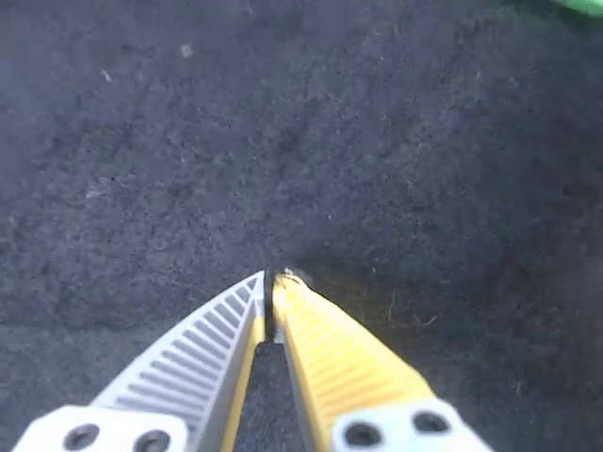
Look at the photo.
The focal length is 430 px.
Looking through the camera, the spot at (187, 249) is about 13.5 centimeters away.
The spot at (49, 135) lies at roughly 13.0 centimeters from the camera.
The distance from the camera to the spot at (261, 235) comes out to 13.3 centimeters.
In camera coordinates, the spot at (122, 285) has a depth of 13.7 centimeters.
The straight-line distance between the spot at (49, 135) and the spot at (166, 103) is 3.7 centimeters.
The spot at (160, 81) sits 12.6 centimeters from the camera.
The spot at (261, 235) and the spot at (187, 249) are 2.4 centimeters apart.
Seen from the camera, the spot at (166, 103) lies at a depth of 12.7 centimeters.
